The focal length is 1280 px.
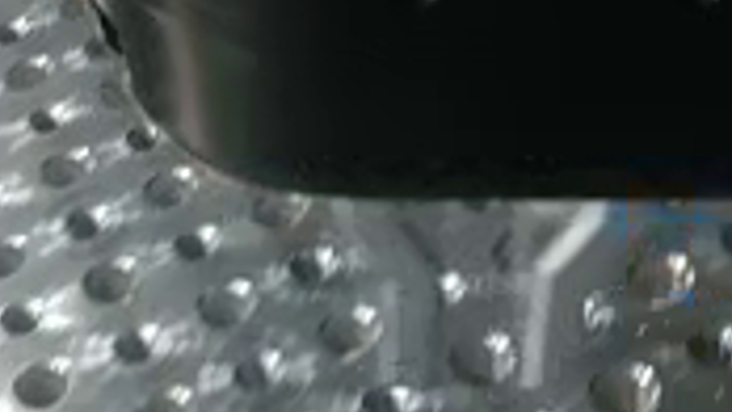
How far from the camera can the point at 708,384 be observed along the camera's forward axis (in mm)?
167

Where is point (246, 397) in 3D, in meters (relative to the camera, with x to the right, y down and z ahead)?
(-0.017, 0.027, 0.178)

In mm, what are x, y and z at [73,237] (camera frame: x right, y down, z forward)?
(-47, 5, 206)

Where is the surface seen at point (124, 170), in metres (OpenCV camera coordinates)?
(-0.040, -0.006, 0.214)

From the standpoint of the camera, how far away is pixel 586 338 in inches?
6.89

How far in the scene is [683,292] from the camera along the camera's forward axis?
0.584 ft

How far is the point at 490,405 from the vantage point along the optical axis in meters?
0.170

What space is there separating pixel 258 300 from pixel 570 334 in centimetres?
4.6

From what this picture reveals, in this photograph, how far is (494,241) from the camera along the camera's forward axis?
19.0cm

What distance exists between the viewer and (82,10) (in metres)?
0.250

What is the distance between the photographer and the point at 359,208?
199 millimetres

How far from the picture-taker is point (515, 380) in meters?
0.172

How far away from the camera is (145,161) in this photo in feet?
0.703
